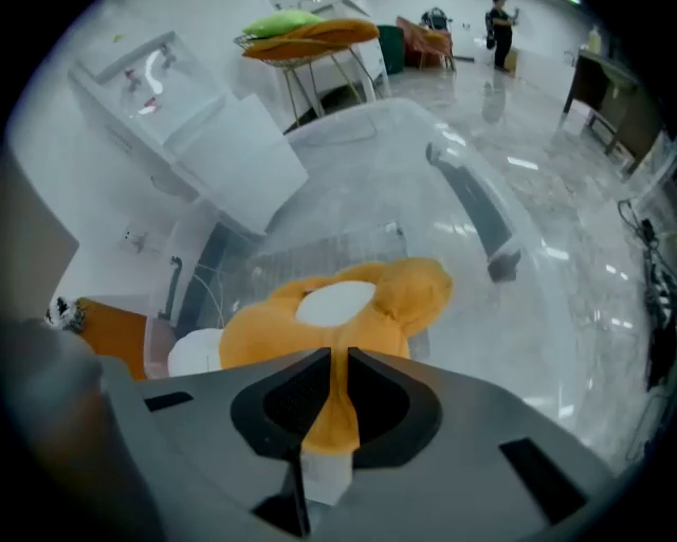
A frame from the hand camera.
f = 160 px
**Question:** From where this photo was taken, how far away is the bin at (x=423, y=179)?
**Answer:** 0.45 m.

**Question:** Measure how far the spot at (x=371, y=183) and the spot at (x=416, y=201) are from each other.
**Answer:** Approximately 0.17 m.

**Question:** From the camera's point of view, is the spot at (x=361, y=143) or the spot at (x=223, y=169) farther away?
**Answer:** The spot at (x=361, y=143) sits farther back.

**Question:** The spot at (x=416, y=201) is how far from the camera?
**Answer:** The depth is 0.43 m.

